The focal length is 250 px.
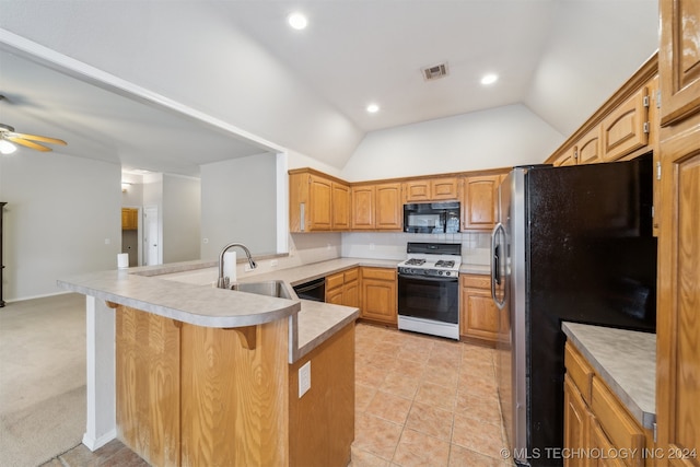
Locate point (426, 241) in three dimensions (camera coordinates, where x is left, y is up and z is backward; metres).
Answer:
(-1.19, -0.12, -3.85)

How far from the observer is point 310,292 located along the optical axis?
9.04 feet

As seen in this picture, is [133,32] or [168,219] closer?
[133,32]

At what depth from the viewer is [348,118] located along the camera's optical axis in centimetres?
371

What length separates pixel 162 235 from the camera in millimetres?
6695

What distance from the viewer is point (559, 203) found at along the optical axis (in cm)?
131

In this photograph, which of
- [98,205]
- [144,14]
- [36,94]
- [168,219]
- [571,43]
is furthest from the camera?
[168,219]

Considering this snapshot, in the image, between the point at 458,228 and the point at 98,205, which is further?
the point at 98,205

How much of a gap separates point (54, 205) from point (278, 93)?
570 centimetres

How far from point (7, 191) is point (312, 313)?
6.71 metres

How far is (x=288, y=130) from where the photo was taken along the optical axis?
3172mm

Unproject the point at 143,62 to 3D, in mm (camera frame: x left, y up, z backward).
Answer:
(1497, 1239, -1789)

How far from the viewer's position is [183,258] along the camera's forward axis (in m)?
7.36

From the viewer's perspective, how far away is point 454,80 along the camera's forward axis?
9.20 feet

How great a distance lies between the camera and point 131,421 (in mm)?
1537

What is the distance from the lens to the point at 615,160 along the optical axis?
1.67 m

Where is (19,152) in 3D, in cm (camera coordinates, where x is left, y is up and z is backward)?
(597, 146, -445)

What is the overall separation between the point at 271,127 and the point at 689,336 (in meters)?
3.33

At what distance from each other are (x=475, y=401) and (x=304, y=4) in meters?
3.36

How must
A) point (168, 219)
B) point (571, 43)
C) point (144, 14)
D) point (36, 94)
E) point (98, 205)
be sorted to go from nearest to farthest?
point (144, 14), point (571, 43), point (36, 94), point (98, 205), point (168, 219)

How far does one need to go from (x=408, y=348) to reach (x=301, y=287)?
147 cm

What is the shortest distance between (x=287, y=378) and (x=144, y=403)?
3.79 feet

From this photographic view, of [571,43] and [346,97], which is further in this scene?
[346,97]
